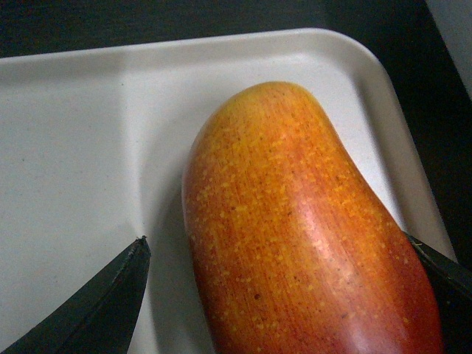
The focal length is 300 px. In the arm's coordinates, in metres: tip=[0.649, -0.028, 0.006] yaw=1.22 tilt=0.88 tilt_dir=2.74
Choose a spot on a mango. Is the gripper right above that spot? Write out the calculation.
Mango: at (295, 236)
Spot straight below the gripper: (270, 249)
Offset right in the image ≈ 0.000 m
Offset up in the image ≈ -0.002 m
Image right, in the arm's axes = (cos(yaw), sin(yaw)) = (cos(1.22), sin(1.22)) = (0.344, 0.939)
Image up, in the arm's axes = (-sin(yaw), cos(yaw)) = (-0.939, 0.344)
Move = offset right · image right + offset up · image up = 0.000 · (0.344, 0.939) + (-0.002) · (-0.939, 0.344) = (0.002, -0.001) m
Goal = tip + move = (0.649, -0.028) + (0.002, -0.001) = (0.651, -0.029) m
Distance to move = √(0.002² + (-0.001)²) = 0.002 m
Lined up (within 0.02 m)? 0.002 < 0.02, so yes
